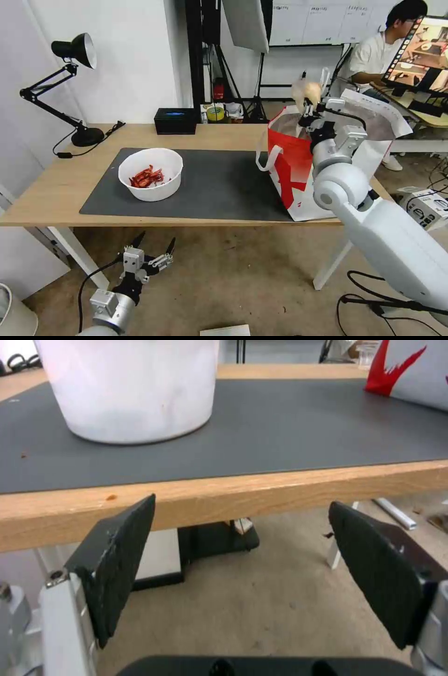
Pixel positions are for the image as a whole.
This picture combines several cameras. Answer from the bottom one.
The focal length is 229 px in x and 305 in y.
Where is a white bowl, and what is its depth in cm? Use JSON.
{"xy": [128, 387], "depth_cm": 22.1}
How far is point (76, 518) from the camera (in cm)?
18.5
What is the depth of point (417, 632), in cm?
7.8
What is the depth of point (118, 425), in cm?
24.0
